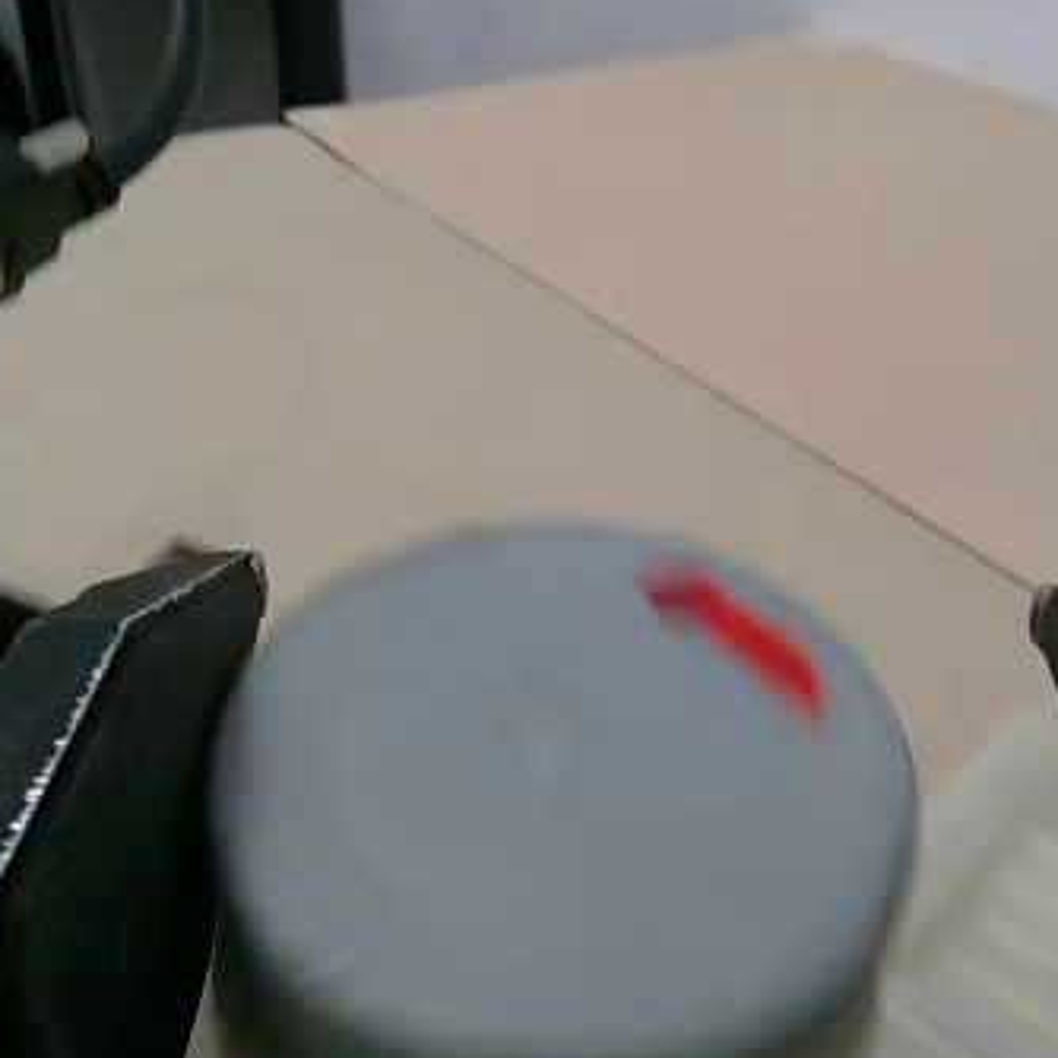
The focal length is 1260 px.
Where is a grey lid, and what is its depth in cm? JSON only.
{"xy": [552, 847], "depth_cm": 7.9}
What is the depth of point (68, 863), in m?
0.06
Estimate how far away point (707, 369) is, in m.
0.45
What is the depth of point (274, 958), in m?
0.07
